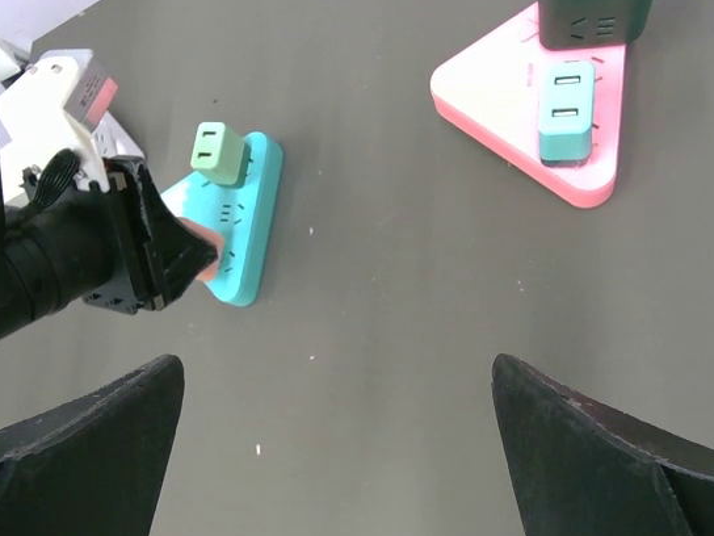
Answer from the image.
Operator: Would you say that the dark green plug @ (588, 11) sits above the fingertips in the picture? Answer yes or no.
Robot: yes
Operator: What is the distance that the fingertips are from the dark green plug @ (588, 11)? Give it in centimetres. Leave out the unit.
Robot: 25.4
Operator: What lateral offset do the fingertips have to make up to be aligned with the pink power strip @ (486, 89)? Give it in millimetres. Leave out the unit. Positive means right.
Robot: +91
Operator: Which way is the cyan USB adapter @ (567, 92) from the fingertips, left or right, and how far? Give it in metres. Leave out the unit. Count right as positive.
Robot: +0.115
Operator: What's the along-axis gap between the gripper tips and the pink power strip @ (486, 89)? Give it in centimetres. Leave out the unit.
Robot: 22.7
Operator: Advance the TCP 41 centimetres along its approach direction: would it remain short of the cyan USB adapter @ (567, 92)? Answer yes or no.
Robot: no
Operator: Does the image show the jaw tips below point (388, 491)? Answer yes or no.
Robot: no
